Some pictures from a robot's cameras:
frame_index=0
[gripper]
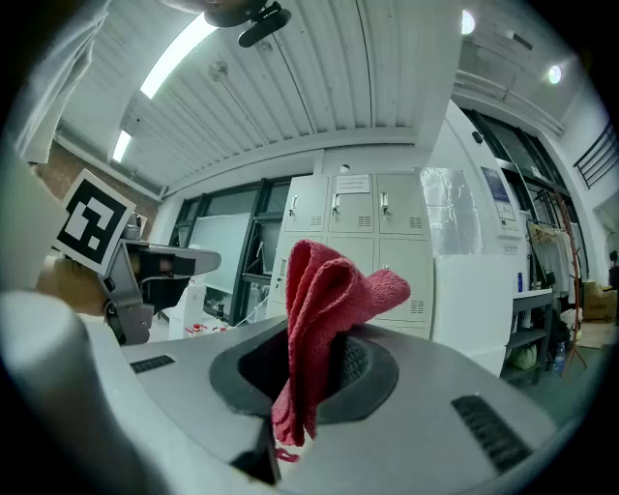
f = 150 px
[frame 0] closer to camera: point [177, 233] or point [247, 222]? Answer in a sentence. Point [247, 222] is nearer the lens.
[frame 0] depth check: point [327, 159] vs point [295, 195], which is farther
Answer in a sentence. Point [327, 159] is the farther one.
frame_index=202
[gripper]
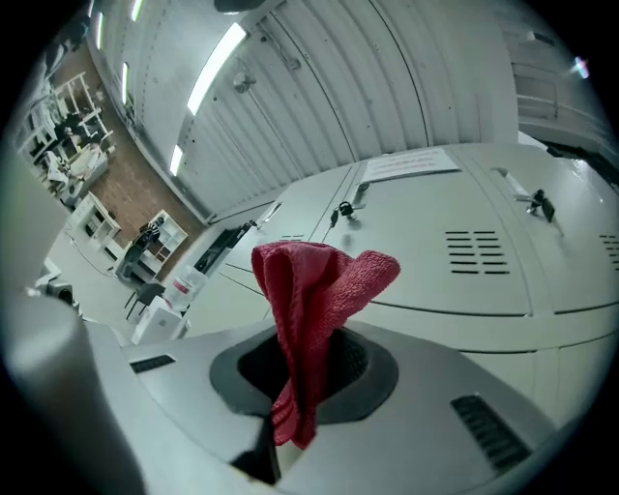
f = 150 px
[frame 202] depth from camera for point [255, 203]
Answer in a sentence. The camera is 2.4 m from point [255, 203].
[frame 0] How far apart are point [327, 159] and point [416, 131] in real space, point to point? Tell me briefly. ~1.1 m
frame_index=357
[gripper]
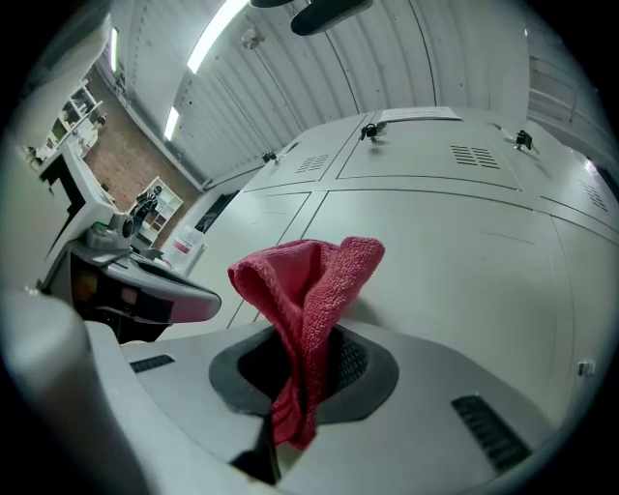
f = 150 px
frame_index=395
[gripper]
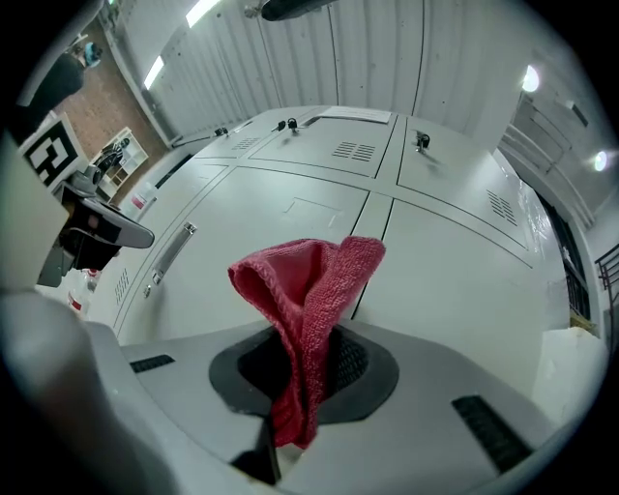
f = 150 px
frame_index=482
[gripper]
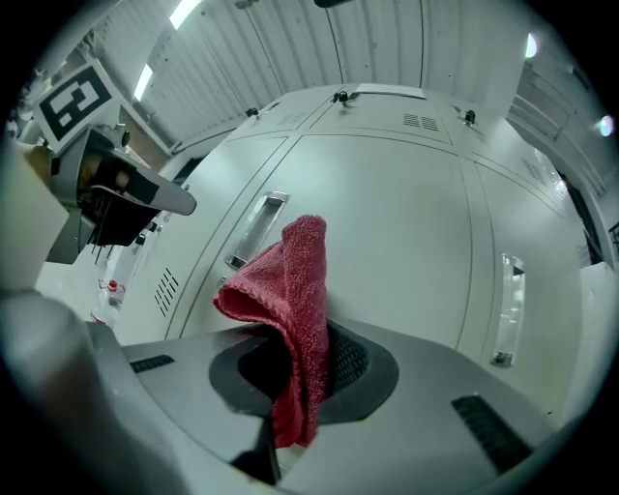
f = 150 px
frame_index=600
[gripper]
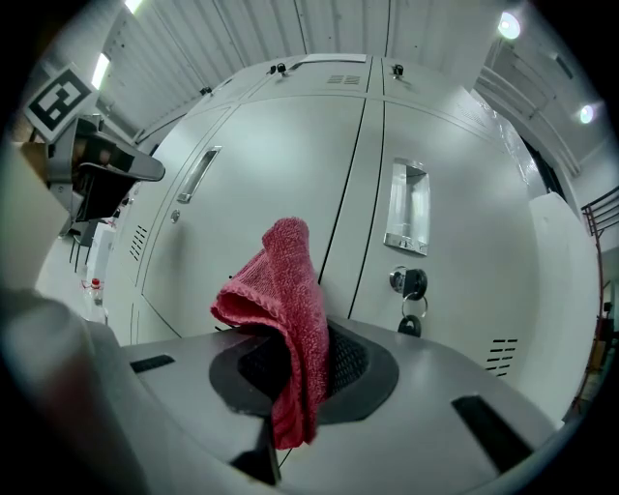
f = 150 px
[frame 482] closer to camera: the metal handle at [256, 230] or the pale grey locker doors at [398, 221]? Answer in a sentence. The pale grey locker doors are closer to the camera.
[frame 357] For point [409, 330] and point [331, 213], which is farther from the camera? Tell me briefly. Probably point [331, 213].
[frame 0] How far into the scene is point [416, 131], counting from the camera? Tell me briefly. Estimated at 1.2 m.
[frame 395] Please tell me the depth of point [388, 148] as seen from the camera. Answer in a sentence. It's roughly 0.2 m from the lens.
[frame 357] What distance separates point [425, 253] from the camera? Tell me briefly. 0.1 m.
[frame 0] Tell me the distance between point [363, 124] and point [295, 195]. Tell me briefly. Roughly 1.4 m in a straight line.
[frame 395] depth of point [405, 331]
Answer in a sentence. Its depth is about 0.1 m.
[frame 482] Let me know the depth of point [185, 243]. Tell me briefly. Estimated at 0.2 m.
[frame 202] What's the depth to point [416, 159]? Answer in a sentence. It's about 0.3 m away.
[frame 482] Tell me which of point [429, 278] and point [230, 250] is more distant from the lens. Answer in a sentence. Point [230, 250] is more distant.
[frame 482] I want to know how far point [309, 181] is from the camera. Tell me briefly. 0.2 m.
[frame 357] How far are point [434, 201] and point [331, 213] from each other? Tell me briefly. Close to 0.1 m.
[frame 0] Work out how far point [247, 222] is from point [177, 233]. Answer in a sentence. That's roughly 2.5 m.
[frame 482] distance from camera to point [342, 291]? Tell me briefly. Close to 0.1 m.
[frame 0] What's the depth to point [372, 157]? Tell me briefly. Looks like 1.4 m.
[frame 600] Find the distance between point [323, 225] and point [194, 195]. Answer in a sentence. The distance is about 0.2 m.
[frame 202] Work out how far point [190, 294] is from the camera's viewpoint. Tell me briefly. About 1.2 m from the camera.
